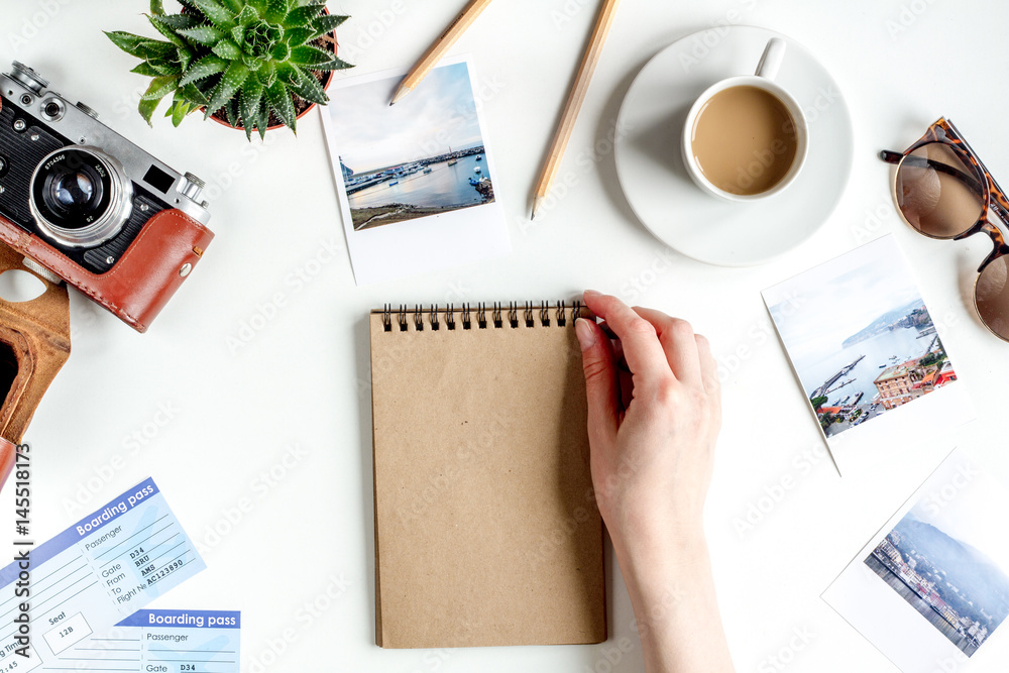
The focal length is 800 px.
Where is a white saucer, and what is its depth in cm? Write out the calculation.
Location: (676, 188)
Edges: (636, 79), (821, 222)
Size in the image = sqrt((821 - 636)**2 + (222 - 79)**2) = 234 px
Actual size ~ 13.7 cm
Distance = focal length * actual size / size in the image = 800 * 13.7 / 234 = 46.8 cm
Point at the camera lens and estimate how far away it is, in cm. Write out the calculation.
Location: (80, 197)
Edges: (35, 171), (124, 222)
Size in the image = sqrt((124 - 35)**2 + (222 - 171)**2) = 103 px
Actual size ~ 5.4 cm
Distance = focal length * actual size / size in the image = 800 * 5.4 / 103 = 41.9 cm
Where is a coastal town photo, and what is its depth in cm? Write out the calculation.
Location: (859, 337)
Edges: (826, 262), (893, 408)
Size in the image = sqrt((893 - 826)**2 + (408 - 262)**2) = 161 px
Actual size ~ 9.8 cm
Distance = focal length * actual size / size in the image = 800 * 9.8 / 161 = 48.7 cm
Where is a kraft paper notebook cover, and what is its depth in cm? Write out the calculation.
Location: (482, 479)
Edges: (467, 307), (494, 643)
Size in the image = sqrt((494 - 467)**2 + (643 - 307)**2) = 337 px
Actual size ~ 20.2 cm
Distance = focal length * actual size / size in the image = 800 * 20.2 / 337 = 48.0 cm
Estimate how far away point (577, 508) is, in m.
0.481
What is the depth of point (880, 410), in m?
0.494
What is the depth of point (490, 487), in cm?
47.9
